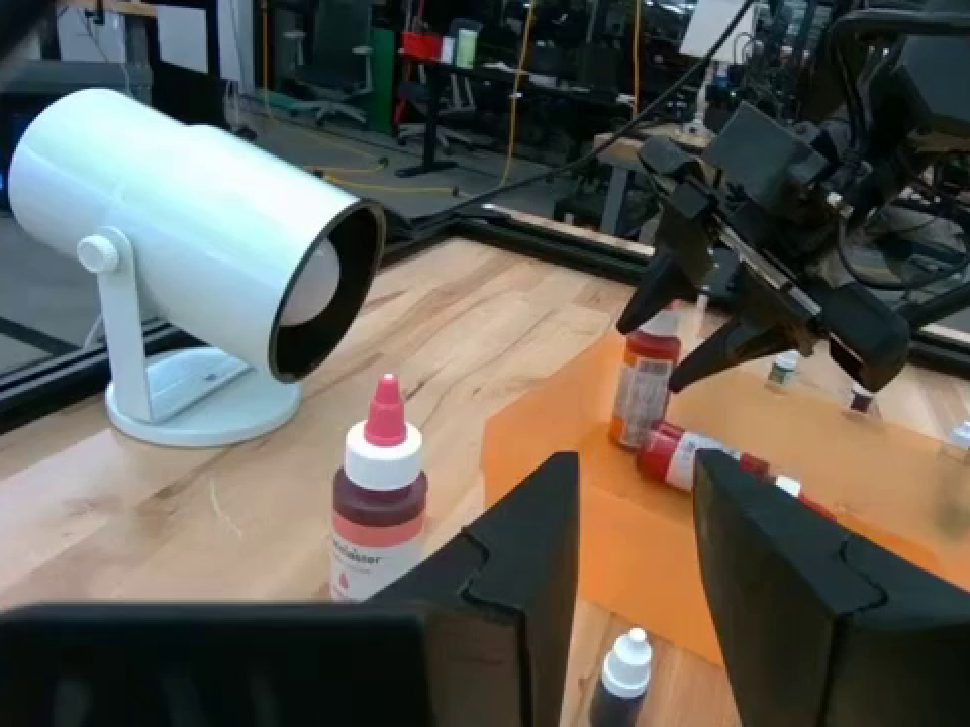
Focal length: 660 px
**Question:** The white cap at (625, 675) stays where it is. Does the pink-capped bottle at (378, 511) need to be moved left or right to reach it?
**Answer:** right

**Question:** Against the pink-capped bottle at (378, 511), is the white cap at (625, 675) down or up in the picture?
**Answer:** down

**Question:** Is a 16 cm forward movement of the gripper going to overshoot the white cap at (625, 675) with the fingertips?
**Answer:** yes

